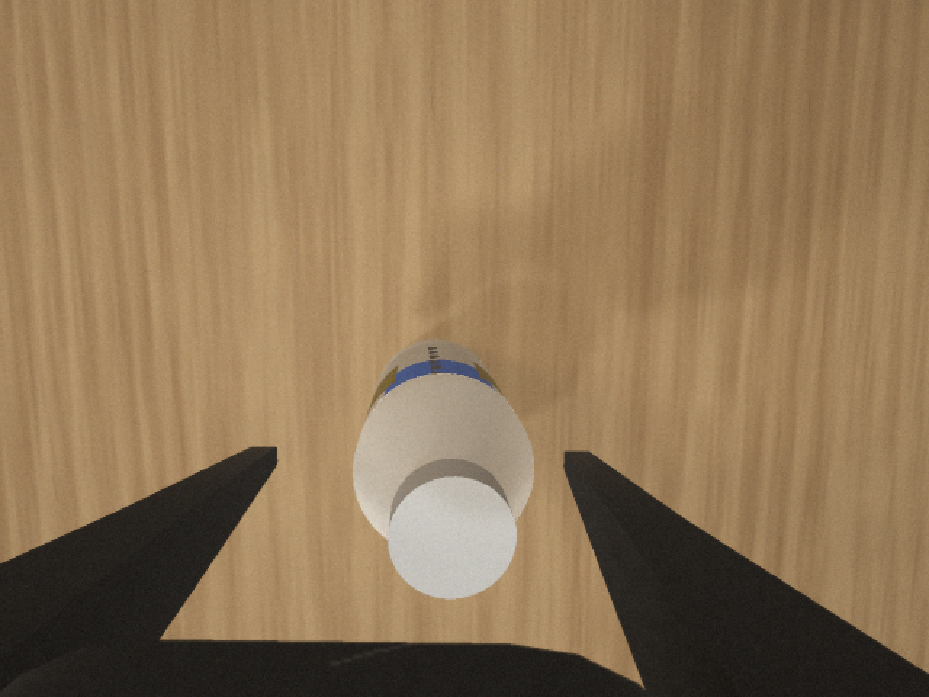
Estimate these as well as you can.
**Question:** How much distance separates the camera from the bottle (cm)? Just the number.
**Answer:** 14.0

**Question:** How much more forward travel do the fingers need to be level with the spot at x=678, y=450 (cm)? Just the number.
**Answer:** 13.2

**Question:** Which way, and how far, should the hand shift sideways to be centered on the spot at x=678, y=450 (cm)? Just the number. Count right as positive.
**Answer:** +11.9

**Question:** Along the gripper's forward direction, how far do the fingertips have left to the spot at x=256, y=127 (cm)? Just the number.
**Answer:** 12.1

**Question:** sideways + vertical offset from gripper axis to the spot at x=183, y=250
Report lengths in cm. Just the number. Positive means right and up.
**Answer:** [-11.3, +5.5]

